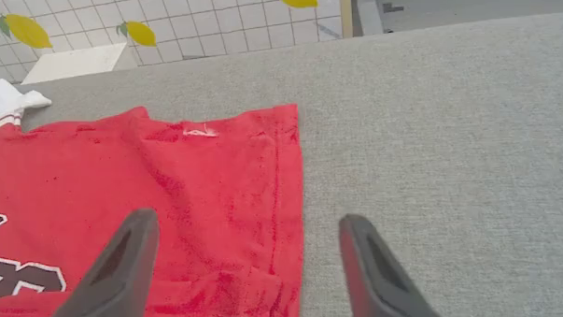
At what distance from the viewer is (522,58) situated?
1.216 ft

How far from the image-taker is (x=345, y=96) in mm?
365

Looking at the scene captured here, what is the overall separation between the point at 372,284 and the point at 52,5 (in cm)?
104.1

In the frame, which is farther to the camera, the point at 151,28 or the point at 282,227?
the point at 151,28

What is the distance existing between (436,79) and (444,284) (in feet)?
0.584

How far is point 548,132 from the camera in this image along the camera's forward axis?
305mm

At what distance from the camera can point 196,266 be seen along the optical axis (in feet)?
0.852

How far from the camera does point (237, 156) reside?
0.320m

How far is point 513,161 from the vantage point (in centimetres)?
29.1

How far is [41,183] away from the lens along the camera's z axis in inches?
13.17

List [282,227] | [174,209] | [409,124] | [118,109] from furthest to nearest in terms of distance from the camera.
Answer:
[118,109]
[409,124]
[174,209]
[282,227]

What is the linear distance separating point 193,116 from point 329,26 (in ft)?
2.081

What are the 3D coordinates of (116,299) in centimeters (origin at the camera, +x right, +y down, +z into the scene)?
(-2.9, 2.5, 7.7)

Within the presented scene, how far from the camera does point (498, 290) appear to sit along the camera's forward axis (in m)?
0.232

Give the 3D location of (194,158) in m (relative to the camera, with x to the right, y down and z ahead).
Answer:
(-0.061, 0.000, 0.322)

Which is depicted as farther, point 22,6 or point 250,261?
point 22,6

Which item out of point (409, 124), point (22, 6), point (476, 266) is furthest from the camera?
point (22, 6)

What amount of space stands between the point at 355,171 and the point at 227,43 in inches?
29.22

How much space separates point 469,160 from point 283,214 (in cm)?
11.8

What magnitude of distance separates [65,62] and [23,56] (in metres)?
0.145

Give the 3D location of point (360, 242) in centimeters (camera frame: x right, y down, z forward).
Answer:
(1.7, 1.8, 10.1)

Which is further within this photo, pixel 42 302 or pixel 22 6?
pixel 22 6

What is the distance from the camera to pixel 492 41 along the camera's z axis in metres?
0.397
